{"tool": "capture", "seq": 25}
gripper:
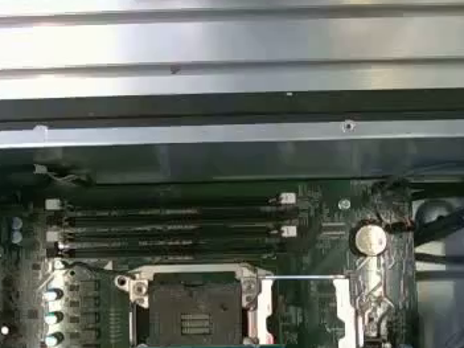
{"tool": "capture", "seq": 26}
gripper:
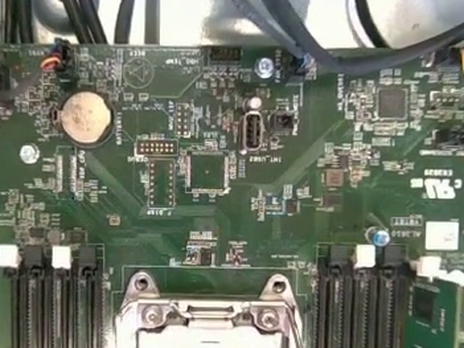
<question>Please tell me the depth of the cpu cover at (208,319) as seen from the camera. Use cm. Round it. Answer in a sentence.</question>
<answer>From the lens, the cpu cover at (208,319) is about 21 centimeters away.</answer>
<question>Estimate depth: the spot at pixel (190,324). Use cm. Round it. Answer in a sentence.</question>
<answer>As far as I can tell, the spot at pixel (190,324) is 20 centimeters from the camera.</answer>
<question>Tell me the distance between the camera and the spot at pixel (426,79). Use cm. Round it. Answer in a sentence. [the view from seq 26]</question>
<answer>The image puts the spot at pixel (426,79) at a depth of 22 centimeters.</answer>
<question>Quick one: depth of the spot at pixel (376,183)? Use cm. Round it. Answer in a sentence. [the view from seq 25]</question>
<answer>From where the picture was taken, the spot at pixel (376,183) is about 35 centimeters away.</answer>
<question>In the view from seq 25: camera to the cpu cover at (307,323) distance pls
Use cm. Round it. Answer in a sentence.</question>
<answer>Along the camera's viewing axis, the cpu cover at (307,323) is 33 centimeters out.</answer>
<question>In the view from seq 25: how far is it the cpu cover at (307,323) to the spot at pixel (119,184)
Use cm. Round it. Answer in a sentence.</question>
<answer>distance from the cpu cover at (307,323) to the spot at pixel (119,184) is roughly 15 centimeters</answer>
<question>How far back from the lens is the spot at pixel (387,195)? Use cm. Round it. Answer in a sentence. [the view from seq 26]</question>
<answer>The image puts the spot at pixel (387,195) at a depth of 22 centimeters.</answer>
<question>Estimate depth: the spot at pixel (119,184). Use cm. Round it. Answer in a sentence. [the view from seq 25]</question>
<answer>The z-distance from the camera to the spot at pixel (119,184) is 34 centimeters.</answer>
